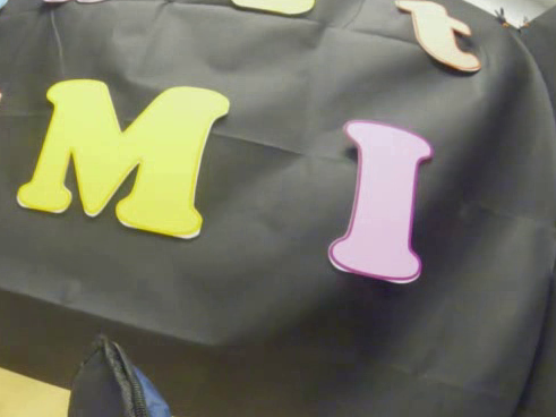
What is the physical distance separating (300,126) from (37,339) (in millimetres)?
631

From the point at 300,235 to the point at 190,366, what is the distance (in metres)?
0.300

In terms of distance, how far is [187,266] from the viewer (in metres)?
0.567

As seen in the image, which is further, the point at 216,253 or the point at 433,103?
the point at 433,103

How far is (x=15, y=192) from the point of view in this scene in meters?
0.574

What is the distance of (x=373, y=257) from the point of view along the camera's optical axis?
57.9cm

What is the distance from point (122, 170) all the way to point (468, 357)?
71.7cm

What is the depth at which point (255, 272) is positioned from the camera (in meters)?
0.572

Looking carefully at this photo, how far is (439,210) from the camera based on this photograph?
24.29 inches

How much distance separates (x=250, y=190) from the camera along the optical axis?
607mm

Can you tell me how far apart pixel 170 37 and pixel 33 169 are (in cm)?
41.0

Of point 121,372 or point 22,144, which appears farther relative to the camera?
point 22,144

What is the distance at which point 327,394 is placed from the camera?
22.37 inches

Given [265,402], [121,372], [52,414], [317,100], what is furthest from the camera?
[317,100]

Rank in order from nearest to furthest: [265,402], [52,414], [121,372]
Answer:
[121,372]
[52,414]
[265,402]

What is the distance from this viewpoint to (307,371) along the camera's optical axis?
1.857 ft

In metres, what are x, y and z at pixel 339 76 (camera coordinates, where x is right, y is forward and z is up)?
(0.135, 0.691, 0.299)

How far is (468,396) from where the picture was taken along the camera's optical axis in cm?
56.4

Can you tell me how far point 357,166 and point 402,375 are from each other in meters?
0.406

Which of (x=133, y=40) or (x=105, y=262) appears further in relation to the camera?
(x=133, y=40)

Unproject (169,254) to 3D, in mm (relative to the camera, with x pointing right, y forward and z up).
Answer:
(-171, 570, -80)

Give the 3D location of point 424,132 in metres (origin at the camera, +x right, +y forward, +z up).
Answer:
(0.279, 0.656, 0.178)

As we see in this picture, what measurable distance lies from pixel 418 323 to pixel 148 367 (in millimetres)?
471
